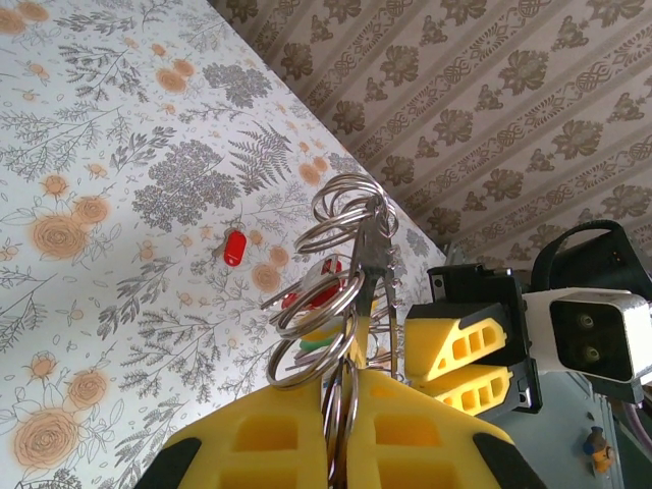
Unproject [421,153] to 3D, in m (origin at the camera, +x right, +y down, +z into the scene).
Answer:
(0.173, -0.173, 0.747)

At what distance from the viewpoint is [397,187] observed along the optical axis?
0.807 m

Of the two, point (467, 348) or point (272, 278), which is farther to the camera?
point (272, 278)

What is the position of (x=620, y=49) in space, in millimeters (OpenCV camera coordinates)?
(409, -275, 552)

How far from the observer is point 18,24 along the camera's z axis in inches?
17.35

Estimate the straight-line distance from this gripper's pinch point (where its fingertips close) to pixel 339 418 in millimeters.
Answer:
17

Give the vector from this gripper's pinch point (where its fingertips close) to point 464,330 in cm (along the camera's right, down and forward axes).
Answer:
(7.3, 1.3, 12.5)

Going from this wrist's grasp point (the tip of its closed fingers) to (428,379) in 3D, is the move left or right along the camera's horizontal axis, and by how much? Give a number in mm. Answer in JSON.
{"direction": "right", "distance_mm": 50}

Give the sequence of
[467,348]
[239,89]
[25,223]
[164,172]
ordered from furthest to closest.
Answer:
[239,89] → [164,172] → [25,223] → [467,348]

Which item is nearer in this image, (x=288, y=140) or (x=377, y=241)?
(x=377, y=241)

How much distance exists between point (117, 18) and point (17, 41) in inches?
5.73

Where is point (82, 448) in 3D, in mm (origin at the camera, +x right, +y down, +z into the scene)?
(-194, 160, 308)

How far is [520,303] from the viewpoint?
248 millimetres

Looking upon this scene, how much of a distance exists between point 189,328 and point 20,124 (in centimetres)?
26.4

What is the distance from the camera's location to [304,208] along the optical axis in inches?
23.46

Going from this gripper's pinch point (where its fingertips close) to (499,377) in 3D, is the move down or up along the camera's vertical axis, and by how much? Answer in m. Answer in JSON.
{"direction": "down", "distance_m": 0.043}

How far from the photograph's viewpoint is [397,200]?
2.704 feet

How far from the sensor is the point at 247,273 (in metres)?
0.480

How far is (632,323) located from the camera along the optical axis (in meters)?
0.197

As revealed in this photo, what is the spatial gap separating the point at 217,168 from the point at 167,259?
156 mm

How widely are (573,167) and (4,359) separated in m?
0.783

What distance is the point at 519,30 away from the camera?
583 millimetres

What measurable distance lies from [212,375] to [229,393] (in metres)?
0.026

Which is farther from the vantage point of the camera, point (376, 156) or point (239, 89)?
point (376, 156)

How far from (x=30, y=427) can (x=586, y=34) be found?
2.552 ft

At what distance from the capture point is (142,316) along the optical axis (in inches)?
15.03

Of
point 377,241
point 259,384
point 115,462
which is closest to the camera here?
point 377,241
